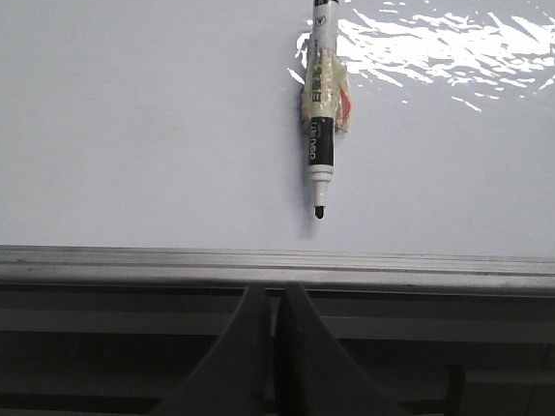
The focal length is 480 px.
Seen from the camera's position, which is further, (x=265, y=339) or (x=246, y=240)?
(x=246, y=240)

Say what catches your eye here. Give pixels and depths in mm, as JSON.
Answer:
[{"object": "uncapped black marker", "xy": [321, 97], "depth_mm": 275}]

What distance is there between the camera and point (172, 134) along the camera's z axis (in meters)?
0.296

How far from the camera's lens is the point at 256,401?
7.0 centimetres

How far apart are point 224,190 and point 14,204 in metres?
0.124

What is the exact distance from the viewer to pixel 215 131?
29.7 centimetres

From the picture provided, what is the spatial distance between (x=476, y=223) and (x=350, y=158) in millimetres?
86

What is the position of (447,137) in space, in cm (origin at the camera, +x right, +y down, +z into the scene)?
(10.8, -4.5, 30.3)

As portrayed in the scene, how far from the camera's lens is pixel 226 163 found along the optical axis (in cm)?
29.4

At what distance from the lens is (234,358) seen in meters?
0.081

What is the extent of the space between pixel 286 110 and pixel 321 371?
0.241 metres

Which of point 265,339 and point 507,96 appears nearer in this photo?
point 265,339

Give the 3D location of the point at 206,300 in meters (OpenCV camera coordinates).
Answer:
(-0.041, 0.053, 0.280)

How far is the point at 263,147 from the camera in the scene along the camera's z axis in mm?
297

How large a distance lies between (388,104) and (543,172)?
0.346 ft

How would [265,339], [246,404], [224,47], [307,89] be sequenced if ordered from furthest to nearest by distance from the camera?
1. [224,47]
2. [307,89]
3. [265,339]
4. [246,404]

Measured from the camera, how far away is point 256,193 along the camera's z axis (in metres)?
0.292

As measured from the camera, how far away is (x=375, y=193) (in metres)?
0.295
